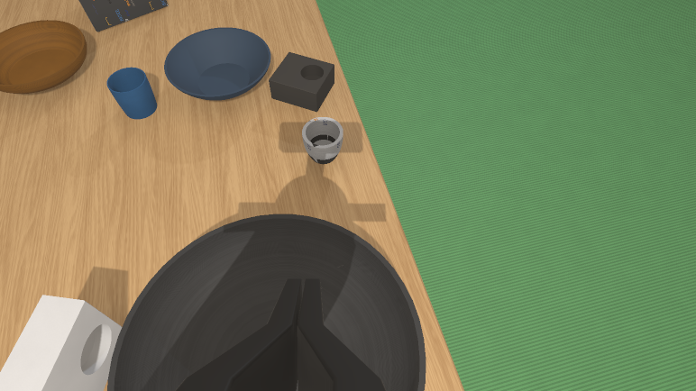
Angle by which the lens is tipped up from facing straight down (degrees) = 33
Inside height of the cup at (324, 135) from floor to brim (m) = 0.031
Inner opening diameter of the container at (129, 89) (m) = 0.042
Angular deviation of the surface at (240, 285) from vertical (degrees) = 57
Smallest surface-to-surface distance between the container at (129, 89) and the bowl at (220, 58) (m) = 0.021
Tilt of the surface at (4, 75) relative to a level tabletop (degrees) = 30
